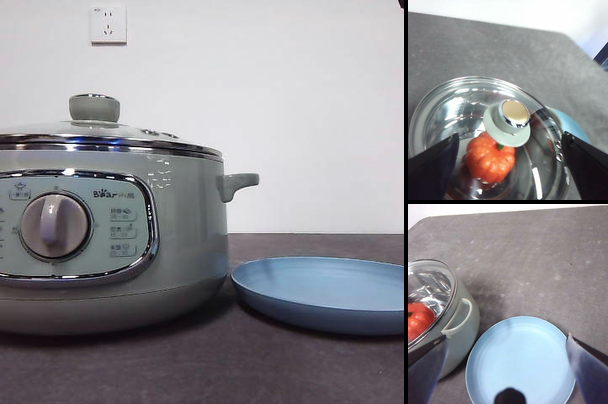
Input: what depth is the blue plate at pixel (520, 371) at
Give it in metres. Roughly is fine. Reply in plain English.
Output: 0.35 m or so.
Input: what depth is the spot at pixel (463, 294) at
Give it in metres. Roughly is fine. Reply in plain English.
Output: 0.34 m or so.
Input: what depth is the spot at pixel (486, 356) at
Give it in metres. Roughly is fine. Reply in plain English.
Output: 0.38 m or so.
Input: what depth is the spot at pixel (475, 215) at
Give it in metres. Roughly is fine. Reply in plain English.
Output: 0.81 m or so.
